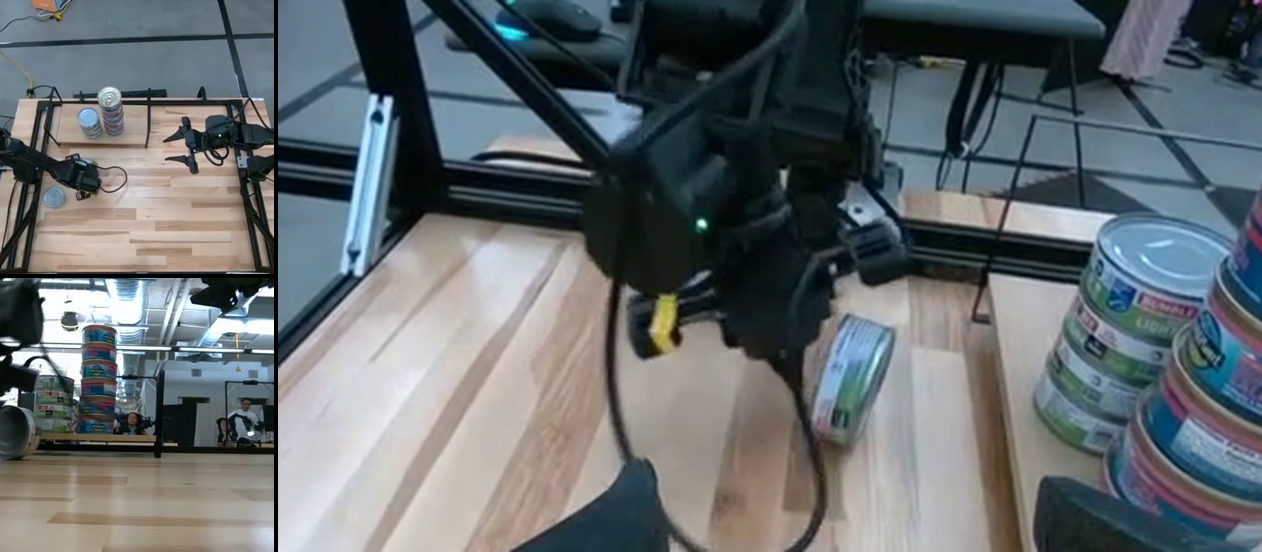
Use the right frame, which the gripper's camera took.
How far is the tipped tin located at <853, 376> from the end of the gripper fingers?
34.8 centimeters
